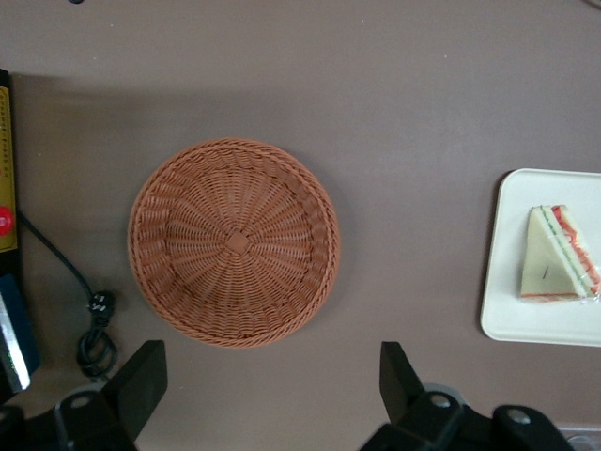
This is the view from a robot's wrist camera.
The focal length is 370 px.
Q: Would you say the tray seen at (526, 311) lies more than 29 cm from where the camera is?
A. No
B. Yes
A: B.
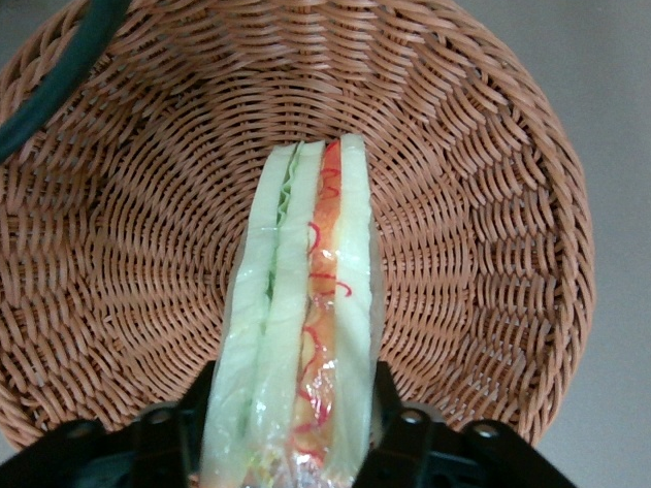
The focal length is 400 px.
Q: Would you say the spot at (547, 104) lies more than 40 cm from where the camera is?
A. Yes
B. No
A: B.
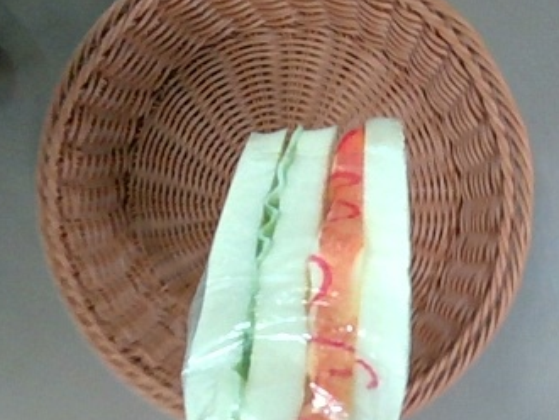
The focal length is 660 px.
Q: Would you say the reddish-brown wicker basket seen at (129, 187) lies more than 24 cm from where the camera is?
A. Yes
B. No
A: A.
